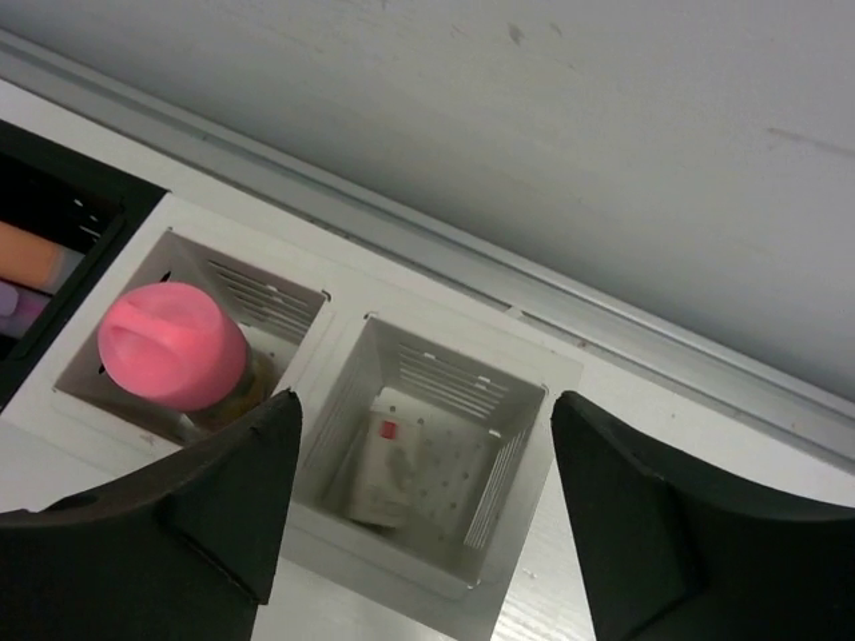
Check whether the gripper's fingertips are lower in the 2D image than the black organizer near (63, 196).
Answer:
yes
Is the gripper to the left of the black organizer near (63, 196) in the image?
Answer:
no
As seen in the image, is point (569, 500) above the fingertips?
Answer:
no
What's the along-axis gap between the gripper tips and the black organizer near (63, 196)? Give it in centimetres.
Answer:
11.8 centimetres
